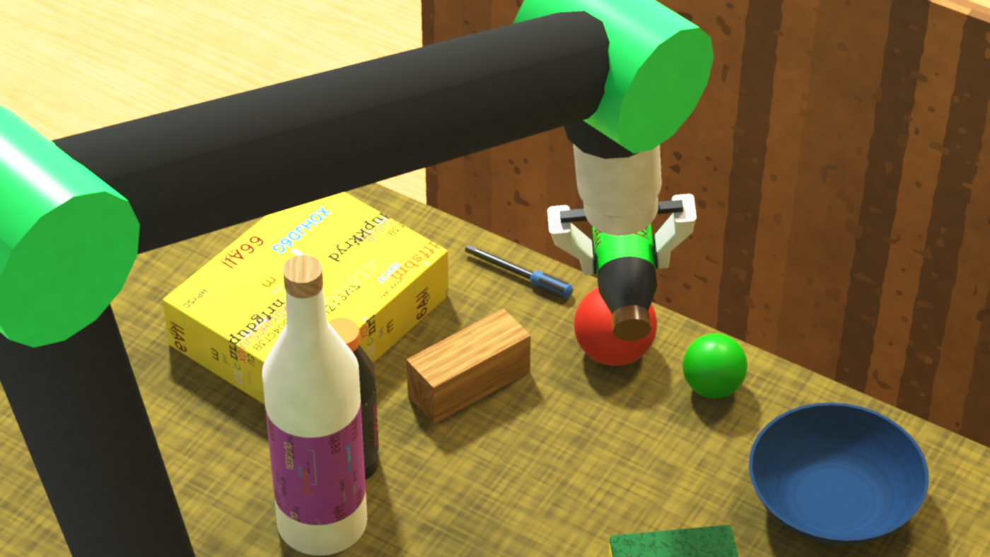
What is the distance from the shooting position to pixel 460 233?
7.503 ft

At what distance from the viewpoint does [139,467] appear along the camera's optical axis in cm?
152.5

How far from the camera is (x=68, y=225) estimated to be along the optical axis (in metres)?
1.326

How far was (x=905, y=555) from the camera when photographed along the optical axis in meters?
2.020

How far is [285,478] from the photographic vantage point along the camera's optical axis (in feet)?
6.435

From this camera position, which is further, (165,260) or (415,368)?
(165,260)

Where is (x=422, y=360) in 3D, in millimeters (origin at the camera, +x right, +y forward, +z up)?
(-63, 2108, -72)

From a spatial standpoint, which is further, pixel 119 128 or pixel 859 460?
pixel 859 460

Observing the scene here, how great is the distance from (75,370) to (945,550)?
2.888 ft

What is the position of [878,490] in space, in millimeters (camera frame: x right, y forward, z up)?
(326, 2064, -180)

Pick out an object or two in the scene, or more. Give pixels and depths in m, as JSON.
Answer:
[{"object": "box", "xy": [358, 286], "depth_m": 2.155}, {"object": "bowl", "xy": [838, 473], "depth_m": 2.077}]

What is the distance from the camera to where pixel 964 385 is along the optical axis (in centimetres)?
258.8

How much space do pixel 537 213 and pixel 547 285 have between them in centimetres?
57.5

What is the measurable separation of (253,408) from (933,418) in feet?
2.823

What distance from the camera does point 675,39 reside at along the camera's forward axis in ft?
5.514

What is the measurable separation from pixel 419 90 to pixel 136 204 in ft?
0.788

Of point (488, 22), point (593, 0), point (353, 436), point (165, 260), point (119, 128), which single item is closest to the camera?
point (119, 128)

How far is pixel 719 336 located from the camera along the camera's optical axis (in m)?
2.121
